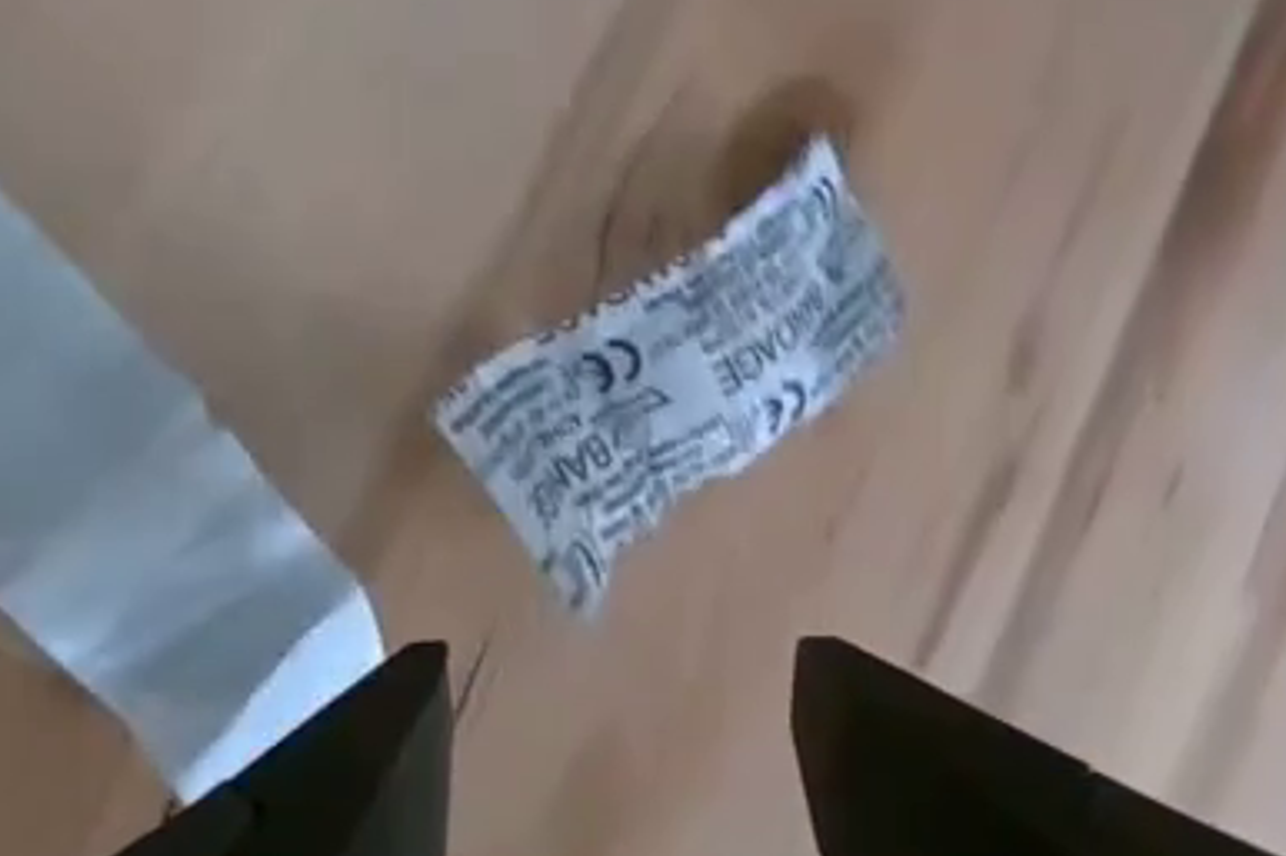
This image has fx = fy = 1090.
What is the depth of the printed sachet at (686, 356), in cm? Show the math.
Real size ≈ 2.7 cm
Endpoints: (634, 285), (758, 454)
Size in the image = √((758 - 634)² + (454 - 285)²) = 210 px
Distance from the camera = focal length · real size / size in the image = 1090 · 2.7 / 210 = 14.0 cm
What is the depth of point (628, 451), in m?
0.132
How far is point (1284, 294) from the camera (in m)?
0.186
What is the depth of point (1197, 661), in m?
0.176
